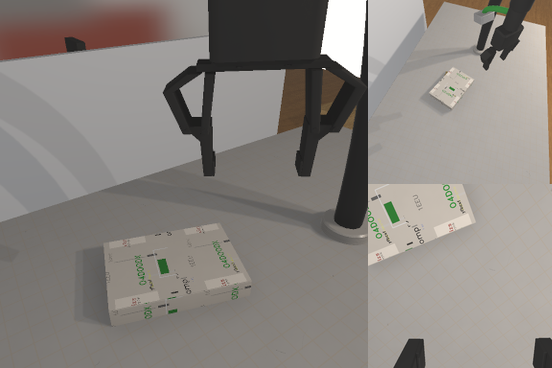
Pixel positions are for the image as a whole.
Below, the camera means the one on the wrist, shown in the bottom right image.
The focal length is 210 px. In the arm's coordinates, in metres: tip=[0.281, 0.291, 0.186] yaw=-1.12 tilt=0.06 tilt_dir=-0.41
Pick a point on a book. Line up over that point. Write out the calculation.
Book: pixel (396, 215)
Going straight down, the gripper lands at: (462, 268)
Offset right in the image ~ -0.106 m
Offset up in the image ~ 0.096 m
Image right, in the arm's axes = (cos(yaw), sin(yaw)) = (cos(-1.12), sin(-1.12)) = (0.436, -0.900)
Image up, in the arm's axes = (-sin(yaw), cos(yaw)) = (0.900, 0.436)
Move = offset right * image right + offset up * image up = -0.106 * (0.436, -0.900) + 0.096 * (0.900, 0.436) = (0.040, 0.137) m
Goal = tip + move = (0.281, 0.291) + (0.040, 0.137) = (0.321, 0.428) m
Length of the move = sqrt(0.040**2 + 0.137**2) = 0.143 m
Lined up before the move (within 0.02 m)? 0.143 >= 0.02, so no
